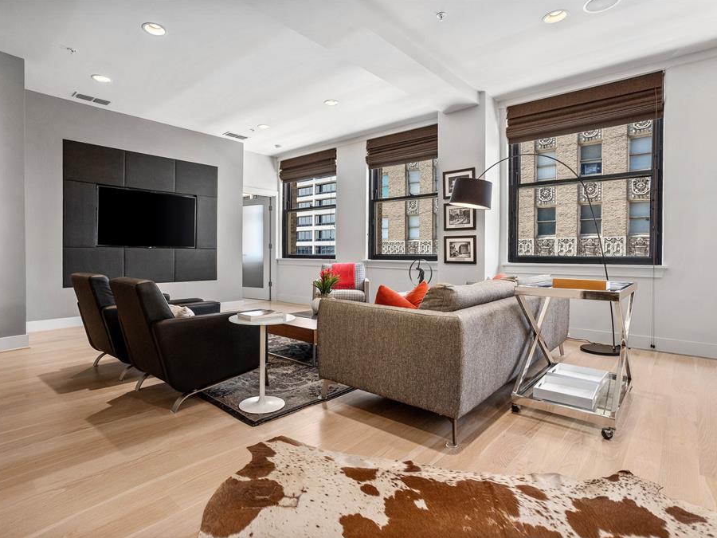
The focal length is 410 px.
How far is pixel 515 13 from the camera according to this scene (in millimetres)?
3136

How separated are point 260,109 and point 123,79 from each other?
5.12 feet

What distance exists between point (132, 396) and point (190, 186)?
4.16 m

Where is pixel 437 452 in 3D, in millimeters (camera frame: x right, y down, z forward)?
(381, 886, 1969)

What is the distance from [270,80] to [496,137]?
2.71 metres

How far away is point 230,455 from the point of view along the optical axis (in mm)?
1889

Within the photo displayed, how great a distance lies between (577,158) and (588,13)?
5.91ft

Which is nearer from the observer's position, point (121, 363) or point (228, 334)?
point (228, 334)

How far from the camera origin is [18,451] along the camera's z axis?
1.90 meters

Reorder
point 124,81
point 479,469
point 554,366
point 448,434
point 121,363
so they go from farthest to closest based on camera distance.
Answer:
point 124,81 → point 121,363 → point 554,366 → point 448,434 → point 479,469

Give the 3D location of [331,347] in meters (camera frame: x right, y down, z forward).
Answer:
(-0.17, 0.49, 2.50)

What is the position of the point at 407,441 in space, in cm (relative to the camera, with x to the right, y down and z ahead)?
(25, 88, 208)

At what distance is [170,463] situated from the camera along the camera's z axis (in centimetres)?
181

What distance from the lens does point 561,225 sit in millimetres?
4752

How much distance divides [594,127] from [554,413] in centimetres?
324

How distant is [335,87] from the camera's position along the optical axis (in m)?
4.52

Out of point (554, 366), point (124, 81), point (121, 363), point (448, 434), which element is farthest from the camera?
point (124, 81)

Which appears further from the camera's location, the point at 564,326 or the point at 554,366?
the point at 564,326

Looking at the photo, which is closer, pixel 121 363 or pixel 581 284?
pixel 581 284

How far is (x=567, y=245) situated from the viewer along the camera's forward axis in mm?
4719

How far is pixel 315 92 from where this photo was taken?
4.66m

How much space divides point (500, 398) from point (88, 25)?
4268 millimetres

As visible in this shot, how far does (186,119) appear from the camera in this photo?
18.3ft
